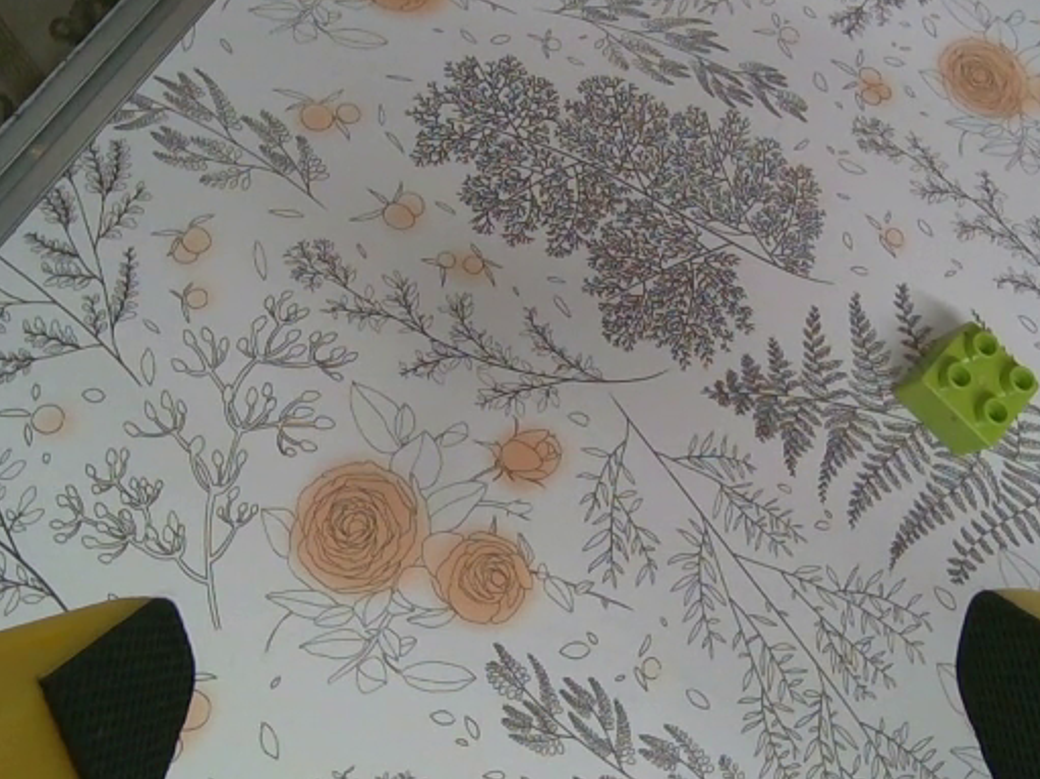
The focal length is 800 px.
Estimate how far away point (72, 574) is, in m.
0.223
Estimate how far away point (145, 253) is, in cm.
25.5
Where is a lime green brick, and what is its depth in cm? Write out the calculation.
Location: (967, 385)
Endpoints: (931, 351), (1008, 429)
Size in the image = √((1008 - 931)² + (429 - 351)²) = 110 px
Actual size ≈ 3.4 cm
Depth = focal length · actual size / size in the image = 800 · 3.4 / 110 = 24.7 cm
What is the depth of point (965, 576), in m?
0.261
